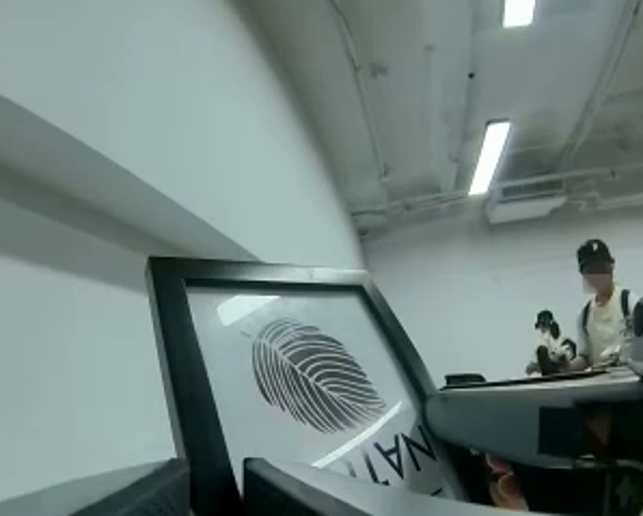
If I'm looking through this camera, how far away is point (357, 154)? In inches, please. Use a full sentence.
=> Seen from the camera, point (357, 154) lies at a depth of 138.9in.
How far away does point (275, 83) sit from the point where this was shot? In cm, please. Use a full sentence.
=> Point (275, 83) appears at a camera distance of 186.7cm.
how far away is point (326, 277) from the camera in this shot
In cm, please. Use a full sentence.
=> Point (326, 277) appears at a camera distance of 18.4cm.
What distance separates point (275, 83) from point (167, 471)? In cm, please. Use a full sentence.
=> Taking depth into account, point (275, 83) and point (167, 471) are 211.6cm apart.
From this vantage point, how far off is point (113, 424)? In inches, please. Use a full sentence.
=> The camera is separated from point (113, 424) by 19.6in.
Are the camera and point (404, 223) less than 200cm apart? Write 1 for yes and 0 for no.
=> 0
